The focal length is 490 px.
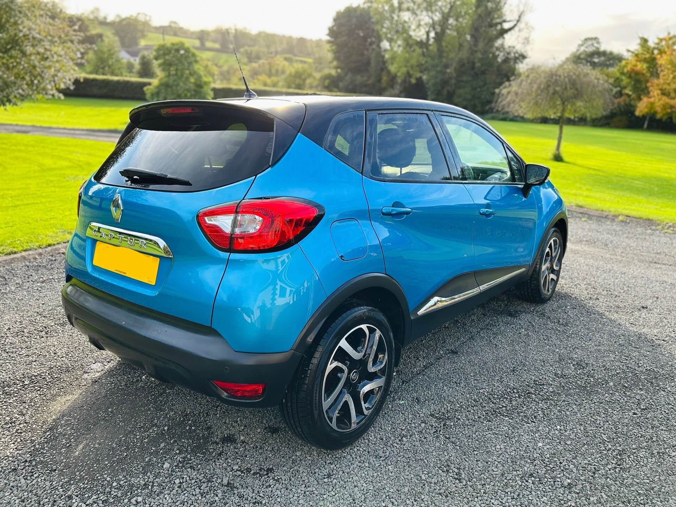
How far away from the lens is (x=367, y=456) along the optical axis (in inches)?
103

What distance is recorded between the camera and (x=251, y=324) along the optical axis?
6.97 ft

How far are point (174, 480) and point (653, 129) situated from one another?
2503 inches

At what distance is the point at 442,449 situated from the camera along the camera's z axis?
2658mm

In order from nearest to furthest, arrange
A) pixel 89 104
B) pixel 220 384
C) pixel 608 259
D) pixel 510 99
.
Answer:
pixel 220 384
pixel 608 259
pixel 510 99
pixel 89 104

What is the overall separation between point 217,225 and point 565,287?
4481mm

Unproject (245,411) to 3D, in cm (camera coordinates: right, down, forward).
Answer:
(-55, 95, 296)

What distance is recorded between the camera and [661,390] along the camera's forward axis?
3365 mm

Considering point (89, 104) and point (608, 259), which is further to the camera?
point (89, 104)

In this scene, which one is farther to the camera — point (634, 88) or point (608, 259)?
point (634, 88)

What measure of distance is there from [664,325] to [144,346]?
4.46 meters

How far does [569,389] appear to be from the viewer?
3328 mm

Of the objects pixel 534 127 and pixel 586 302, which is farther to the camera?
pixel 534 127

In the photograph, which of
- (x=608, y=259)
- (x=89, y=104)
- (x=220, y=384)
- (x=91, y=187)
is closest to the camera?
(x=220, y=384)

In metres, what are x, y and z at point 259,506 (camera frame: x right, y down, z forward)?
(-0.36, 1.15, 2.24)

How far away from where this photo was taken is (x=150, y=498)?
88.8 inches

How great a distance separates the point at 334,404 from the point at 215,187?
4.05 ft

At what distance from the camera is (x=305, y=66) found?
74.4 m

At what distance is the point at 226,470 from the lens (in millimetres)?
2457

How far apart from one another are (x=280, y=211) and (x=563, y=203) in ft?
12.1

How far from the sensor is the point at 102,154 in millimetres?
14719

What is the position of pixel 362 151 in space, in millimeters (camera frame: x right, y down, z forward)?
(133, -551, 2682)

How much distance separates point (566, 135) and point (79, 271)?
40122 millimetres
